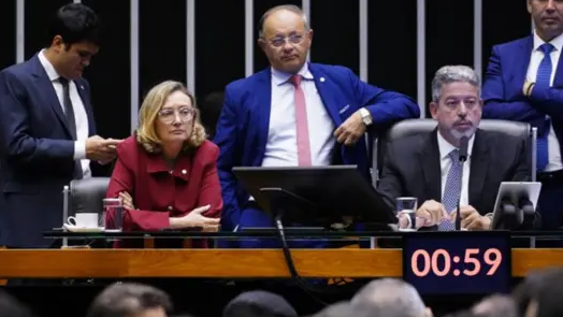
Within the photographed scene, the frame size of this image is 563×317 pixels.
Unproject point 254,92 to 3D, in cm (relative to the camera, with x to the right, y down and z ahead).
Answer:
(-12, -29, 1455)

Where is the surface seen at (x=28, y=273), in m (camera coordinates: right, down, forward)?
(-0.92, 0.42, 11.76)

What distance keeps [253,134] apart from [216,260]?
9.11 feet

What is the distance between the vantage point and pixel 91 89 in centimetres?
1813

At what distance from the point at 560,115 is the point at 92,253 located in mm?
3282

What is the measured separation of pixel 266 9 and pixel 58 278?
5.87 m

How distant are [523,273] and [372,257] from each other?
544mm

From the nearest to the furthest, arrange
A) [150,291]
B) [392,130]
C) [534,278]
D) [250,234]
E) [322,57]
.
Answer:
1. [534,278]
2. [150,291]
3. [250,234]
4. [392,130]
5. [322,57]

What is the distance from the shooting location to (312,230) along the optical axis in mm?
11489

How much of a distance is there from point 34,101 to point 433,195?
6.41 feet

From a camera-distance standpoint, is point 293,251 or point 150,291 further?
point 293,251

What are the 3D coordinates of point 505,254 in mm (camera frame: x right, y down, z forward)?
(783, 334, 11298)

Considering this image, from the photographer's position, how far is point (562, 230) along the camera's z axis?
11357mm

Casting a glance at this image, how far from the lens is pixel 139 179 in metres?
13.4

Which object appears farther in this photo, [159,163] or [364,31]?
[364,31]

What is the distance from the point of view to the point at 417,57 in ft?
59.3

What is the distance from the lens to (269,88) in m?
14.6

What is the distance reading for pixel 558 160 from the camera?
14605 millimetres

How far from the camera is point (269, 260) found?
11.6 metres

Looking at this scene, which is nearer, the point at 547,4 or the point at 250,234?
the point at 250,234

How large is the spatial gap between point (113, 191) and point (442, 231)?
2.31m

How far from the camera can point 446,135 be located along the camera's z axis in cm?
1384

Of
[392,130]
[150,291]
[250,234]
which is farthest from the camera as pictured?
[392,130]
